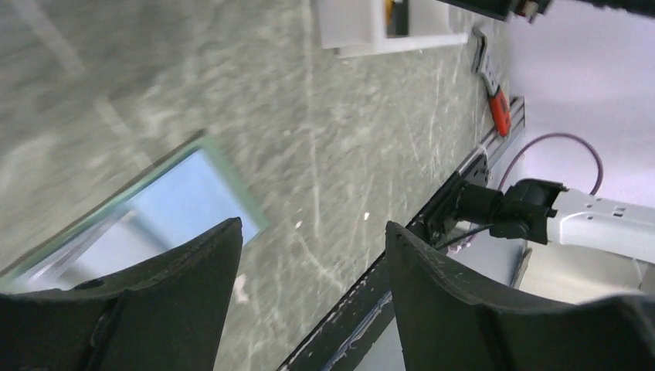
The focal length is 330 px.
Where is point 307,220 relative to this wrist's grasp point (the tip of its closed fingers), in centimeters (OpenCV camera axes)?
(-1.4, 1.7, 20.3)

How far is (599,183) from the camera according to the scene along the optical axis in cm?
66.9

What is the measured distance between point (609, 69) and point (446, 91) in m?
0.315

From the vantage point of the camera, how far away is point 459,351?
0.067m

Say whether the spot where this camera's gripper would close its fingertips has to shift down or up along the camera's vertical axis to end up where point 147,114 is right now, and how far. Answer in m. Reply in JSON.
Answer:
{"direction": "up", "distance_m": 0.068}

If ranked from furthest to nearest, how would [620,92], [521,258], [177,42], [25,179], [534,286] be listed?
[534,286] → [521,258] → [620,92] → [177,42] → [25,179]

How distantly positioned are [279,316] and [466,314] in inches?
12.63

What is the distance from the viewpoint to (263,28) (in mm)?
272

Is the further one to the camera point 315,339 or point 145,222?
point 315,339

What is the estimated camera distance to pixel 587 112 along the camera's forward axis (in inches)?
24.15

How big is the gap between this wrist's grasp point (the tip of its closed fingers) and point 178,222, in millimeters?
148

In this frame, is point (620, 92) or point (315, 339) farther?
point (620, 92)

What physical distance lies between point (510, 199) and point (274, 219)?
0.351m

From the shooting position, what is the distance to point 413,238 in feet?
0.388

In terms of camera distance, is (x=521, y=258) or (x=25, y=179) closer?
(x=25, y=179)

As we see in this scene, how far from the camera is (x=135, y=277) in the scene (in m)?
0.082

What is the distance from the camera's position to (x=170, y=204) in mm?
245

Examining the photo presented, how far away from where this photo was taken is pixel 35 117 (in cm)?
19.0

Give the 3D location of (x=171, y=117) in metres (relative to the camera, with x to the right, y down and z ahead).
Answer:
(-0.112, -0.051, 0.240)

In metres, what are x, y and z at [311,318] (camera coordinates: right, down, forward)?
(-0.018, 0.153, 0.390)

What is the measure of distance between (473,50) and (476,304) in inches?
21.35

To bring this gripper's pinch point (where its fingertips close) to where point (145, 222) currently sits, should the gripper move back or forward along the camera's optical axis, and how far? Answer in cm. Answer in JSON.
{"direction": "forward", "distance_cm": 8.8}

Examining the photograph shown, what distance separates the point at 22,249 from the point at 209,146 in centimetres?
13.0

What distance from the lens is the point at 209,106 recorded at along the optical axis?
0.257m

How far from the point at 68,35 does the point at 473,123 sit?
0.541 m

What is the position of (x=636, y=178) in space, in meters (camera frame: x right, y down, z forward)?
(0.587, -0.016, 0.624)

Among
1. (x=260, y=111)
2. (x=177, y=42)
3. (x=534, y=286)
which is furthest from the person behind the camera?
(x=534, y=286)
